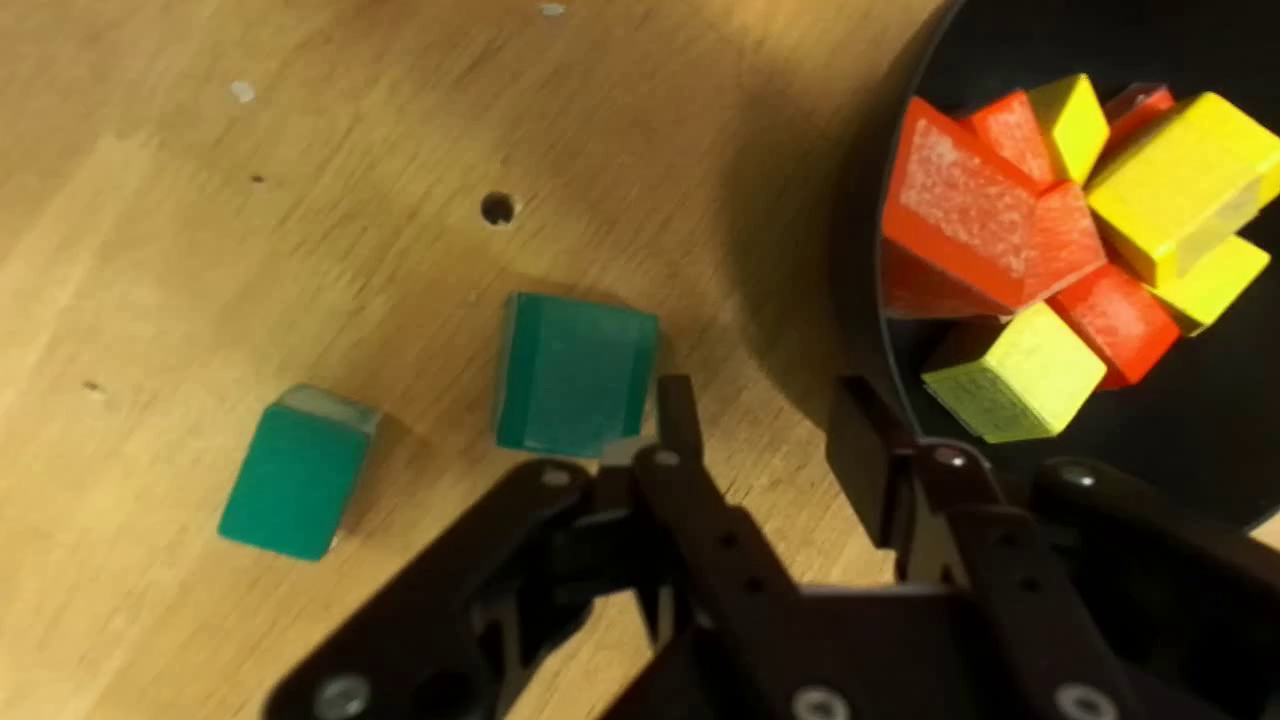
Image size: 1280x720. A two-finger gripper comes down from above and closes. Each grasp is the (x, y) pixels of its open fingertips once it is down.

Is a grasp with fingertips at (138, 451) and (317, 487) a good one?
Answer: No

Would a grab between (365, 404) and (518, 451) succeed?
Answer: No

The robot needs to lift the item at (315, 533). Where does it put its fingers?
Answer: [[222, 426], [402, 484]]

